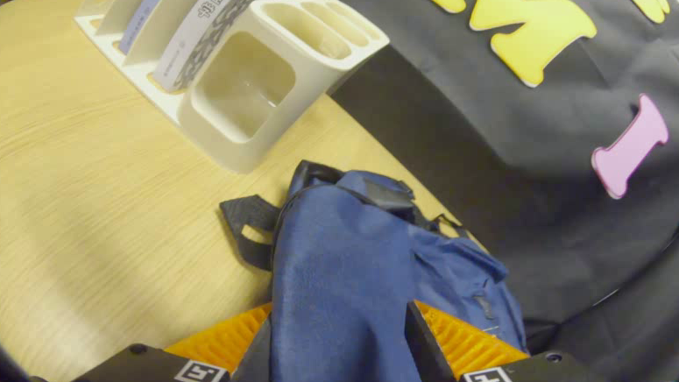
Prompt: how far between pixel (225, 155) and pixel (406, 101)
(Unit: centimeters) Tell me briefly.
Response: The straight-line distance between pixel (225, 155) and pixel (406, 101) is 44.3 centimeters.

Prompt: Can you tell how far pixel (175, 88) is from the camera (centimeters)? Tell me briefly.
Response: Looking through the camera, pixel (175, 88) is about 26.8 centimeters away.

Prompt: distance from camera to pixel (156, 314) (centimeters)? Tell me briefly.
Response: In this image, the depth of pixel (156, 314) is roughly 14.3 centimeters.

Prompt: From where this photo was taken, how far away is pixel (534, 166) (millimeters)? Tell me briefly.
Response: The camera is separated from pixel (534, 166) by 533 millimeters.

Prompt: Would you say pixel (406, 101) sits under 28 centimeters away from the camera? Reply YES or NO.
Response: NO

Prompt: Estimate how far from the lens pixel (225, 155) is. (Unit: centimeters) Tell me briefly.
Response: From the lens, pixel (225, 155) is about 26.7 centimeters away.

